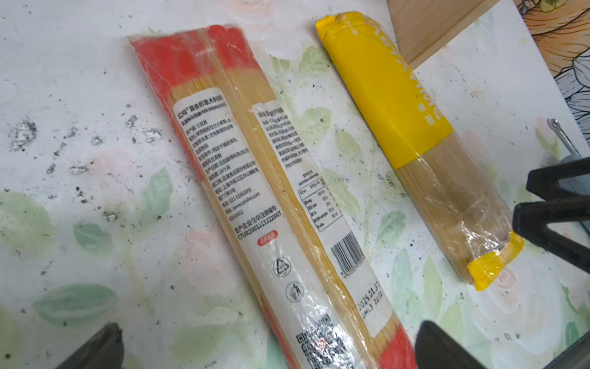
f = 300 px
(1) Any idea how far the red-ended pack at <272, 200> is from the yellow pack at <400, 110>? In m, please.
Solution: Somewhere around 0.163m.
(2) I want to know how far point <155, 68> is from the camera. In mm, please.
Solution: Point <155, 68> sits about 183mm away.
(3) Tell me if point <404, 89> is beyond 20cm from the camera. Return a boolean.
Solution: true
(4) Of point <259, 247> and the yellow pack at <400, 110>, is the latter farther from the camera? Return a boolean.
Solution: true
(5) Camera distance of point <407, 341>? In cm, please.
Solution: Roughly 21.3cm from the viewpoint.
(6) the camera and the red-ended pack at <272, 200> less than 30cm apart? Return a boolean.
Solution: true
